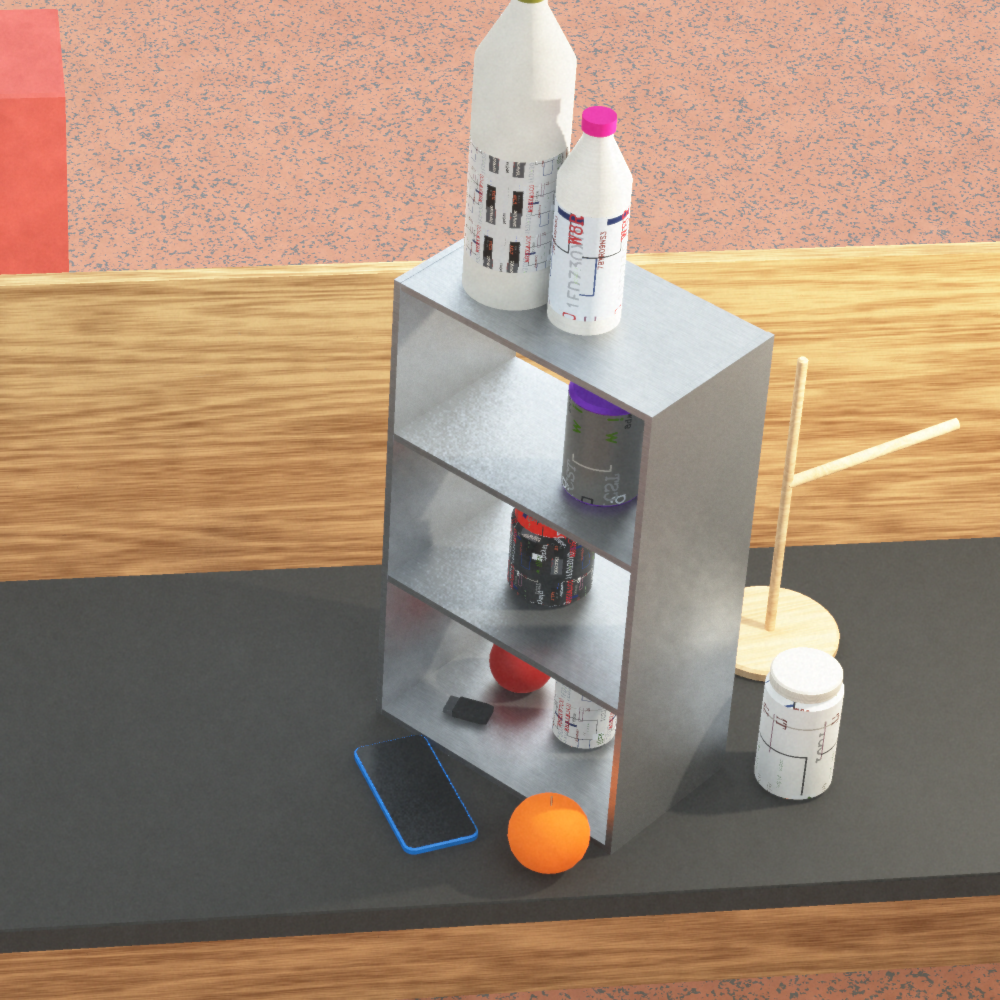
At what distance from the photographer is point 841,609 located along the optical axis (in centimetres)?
383.2

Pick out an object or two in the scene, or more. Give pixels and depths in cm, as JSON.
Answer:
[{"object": "phone", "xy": [415, 794], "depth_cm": 356.2}, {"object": "bottle", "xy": [590, 230], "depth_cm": 323.8}]

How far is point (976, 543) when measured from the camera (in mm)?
3932

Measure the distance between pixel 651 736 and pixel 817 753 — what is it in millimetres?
180

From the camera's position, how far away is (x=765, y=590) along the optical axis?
12.558ft

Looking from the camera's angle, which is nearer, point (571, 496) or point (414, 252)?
point (571, 496)

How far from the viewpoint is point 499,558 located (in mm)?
3587

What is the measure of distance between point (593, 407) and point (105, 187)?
265.6 centimetres

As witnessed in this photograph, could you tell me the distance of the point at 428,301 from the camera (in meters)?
3.34

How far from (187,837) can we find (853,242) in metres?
2.58

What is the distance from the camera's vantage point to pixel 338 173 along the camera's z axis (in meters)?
5.92

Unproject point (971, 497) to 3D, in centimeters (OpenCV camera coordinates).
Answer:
(51.8, -0.3, 412.4)

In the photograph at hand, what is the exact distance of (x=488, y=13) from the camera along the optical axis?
634.0cm

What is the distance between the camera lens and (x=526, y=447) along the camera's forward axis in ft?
11.32

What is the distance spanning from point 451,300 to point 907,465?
902 mm

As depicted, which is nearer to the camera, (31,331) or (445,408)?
(445,408)

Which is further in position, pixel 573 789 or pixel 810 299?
pixel 810 299

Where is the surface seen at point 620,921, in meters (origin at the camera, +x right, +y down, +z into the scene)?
(0.143, 0.499, 4.448)
